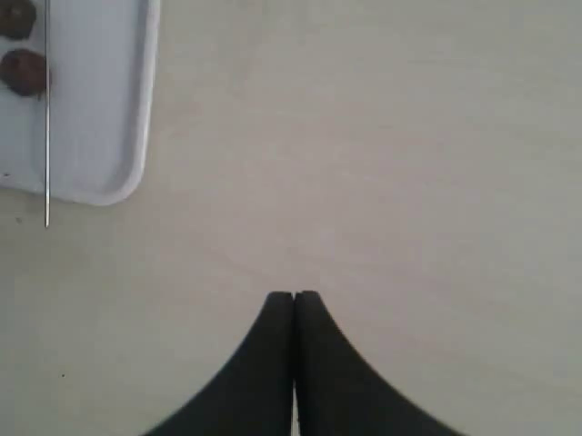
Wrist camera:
| the skewer located at column 47, row 136 range from camera | 28.6cm |
| the tray located at column 128, row 173 range from camera | 27.2cm |
| hand lateral shift for the skewer located at column 47, row 136 | left by 15.2cm |
| EE-frame vertical error the skewer located at column 47, row 136 | up by 1.1cm |
| the tray located at column 128, row 173 left/right of gripper | left |
